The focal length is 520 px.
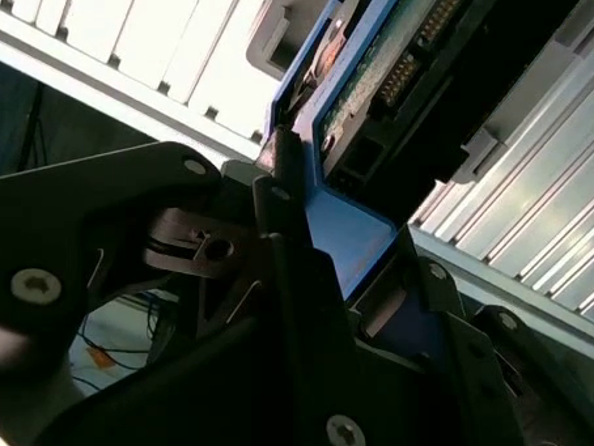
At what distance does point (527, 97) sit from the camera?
38.5cm

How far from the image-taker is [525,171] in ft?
1.40

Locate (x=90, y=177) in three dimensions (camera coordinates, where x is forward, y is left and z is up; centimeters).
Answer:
(9.5, 3.8, 0.8)

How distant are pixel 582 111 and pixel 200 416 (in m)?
0.42

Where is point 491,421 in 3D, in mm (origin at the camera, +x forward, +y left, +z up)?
(83, -31, -32)

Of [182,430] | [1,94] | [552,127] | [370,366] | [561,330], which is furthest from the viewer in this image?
[1,94]

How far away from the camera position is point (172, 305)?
4.145ft

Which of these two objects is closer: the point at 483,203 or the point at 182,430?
the point at 182,430

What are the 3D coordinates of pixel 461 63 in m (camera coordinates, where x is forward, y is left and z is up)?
(0.118, -0.037, 0.036)

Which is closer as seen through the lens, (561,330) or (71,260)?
(71,260)

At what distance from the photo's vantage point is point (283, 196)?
119 millimetres

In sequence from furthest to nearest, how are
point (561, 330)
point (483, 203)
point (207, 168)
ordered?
point (561, 330) → point (483, 203) → point (207, 168)

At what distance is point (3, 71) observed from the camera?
115.3 centimetres

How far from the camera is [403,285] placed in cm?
12.8

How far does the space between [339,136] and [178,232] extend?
5.5cm

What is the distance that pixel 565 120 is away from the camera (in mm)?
403

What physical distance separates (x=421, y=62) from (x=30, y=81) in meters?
1.25

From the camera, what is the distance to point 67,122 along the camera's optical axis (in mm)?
1216

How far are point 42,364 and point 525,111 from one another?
1.300 ft

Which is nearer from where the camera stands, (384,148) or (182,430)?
(182,430)

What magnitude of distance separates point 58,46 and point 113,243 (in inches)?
13.21

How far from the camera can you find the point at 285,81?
0.821 feet
